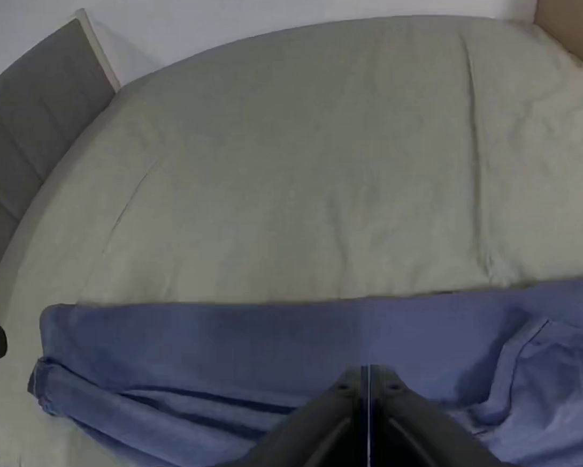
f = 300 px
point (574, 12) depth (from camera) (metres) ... 0.386
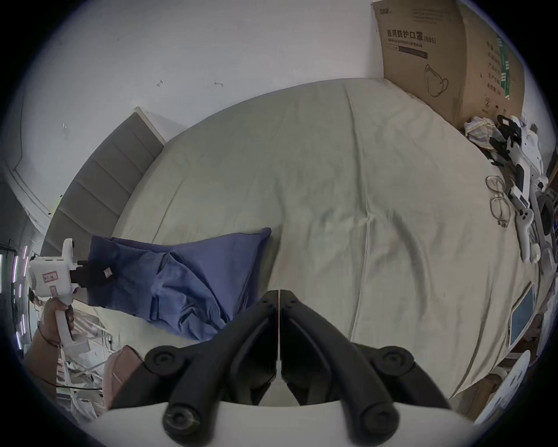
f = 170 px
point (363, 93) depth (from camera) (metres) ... 0.449
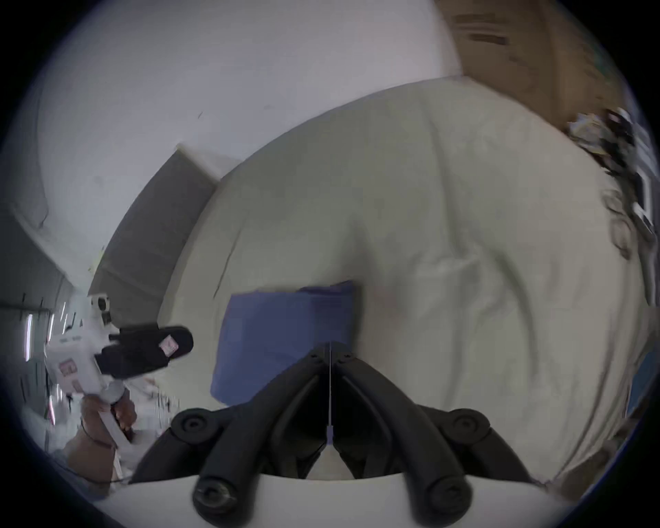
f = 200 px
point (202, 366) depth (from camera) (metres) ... 0.329
